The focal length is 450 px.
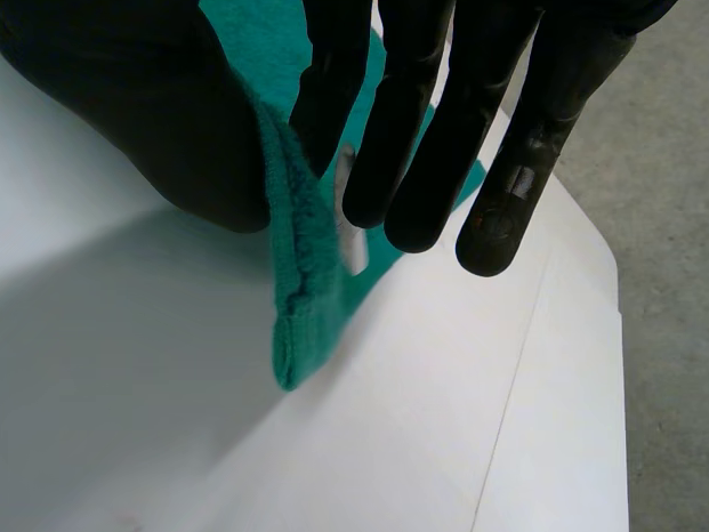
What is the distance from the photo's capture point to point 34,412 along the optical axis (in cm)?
12.6

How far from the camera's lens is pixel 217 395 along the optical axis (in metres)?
0.16

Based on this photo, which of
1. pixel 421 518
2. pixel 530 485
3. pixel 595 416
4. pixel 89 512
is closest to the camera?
pixel 89 512

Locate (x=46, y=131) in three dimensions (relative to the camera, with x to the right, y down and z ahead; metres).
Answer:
(-0.119, -0.052, 0.170)

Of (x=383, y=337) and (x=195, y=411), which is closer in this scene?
(x=195, y=411)

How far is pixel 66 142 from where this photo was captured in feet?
0.57

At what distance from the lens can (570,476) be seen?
289 mm

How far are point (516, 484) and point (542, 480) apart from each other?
0.03 metres

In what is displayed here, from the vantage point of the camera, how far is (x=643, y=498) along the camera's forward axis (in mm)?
833

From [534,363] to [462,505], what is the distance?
0.14 meters

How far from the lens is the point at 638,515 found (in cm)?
85.6

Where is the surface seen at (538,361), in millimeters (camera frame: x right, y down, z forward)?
(135, 70, 333)

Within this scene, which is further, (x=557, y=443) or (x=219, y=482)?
(x=557, y=443)

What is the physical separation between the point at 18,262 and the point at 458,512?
0.683 ft

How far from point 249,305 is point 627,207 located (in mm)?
614

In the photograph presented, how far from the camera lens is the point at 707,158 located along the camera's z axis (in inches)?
22.02

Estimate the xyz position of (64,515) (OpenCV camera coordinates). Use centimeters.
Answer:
(-7.9, 6.8, 12.0)

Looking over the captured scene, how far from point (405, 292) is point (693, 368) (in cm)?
65.2

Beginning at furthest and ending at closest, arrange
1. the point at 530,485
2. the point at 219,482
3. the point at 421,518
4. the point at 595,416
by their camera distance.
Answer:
the point at 595,416, the point at 530,485, the point at 421,518, the point at 219,482

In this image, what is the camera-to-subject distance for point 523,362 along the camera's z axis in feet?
1.04

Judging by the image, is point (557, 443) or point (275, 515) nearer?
point (275, 515)

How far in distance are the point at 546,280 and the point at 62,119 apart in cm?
38.7

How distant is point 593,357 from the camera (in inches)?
15.79
